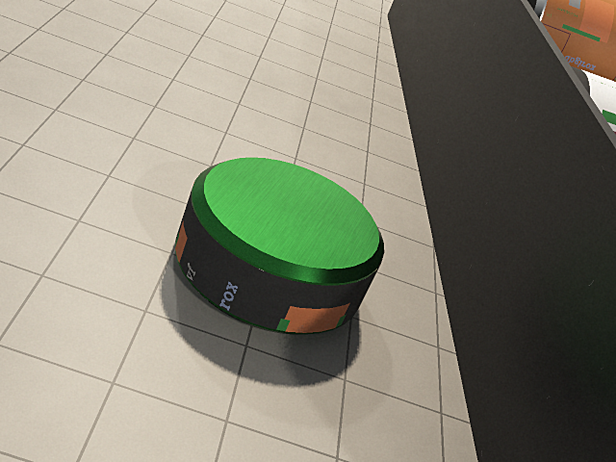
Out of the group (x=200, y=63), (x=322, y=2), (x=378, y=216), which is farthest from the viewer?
(x=322, y=2)

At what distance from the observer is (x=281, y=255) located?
0.316 meters

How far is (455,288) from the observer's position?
0.387 meters

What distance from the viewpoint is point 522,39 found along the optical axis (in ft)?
1.307

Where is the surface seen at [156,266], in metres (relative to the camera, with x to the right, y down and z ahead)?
(-0.062, 0.014, 0.342)

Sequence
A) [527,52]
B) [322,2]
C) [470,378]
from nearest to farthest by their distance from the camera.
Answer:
[470,378], [527,52], [322,2]

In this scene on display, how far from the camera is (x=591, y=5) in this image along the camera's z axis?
1.725 feet

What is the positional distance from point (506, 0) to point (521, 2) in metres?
0.023

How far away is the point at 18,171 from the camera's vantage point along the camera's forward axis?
0.362m

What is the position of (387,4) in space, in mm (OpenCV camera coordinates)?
(73, -209, 767)

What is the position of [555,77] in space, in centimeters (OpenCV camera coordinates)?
(10.4, -6.4, 34.8)

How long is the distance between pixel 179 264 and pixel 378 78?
31.0cm

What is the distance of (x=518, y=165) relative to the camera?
359mm

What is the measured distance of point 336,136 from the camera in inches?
19.74

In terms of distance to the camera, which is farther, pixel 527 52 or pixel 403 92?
pixel 403 92

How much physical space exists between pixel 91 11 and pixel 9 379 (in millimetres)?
321

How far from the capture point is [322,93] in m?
0.547

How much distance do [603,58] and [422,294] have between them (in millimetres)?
236

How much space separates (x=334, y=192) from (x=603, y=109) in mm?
209

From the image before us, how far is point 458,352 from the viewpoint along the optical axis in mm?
362

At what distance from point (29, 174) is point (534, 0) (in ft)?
1.093

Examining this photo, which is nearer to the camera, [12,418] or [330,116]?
[12,418]

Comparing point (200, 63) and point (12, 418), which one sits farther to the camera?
point (200, 63)
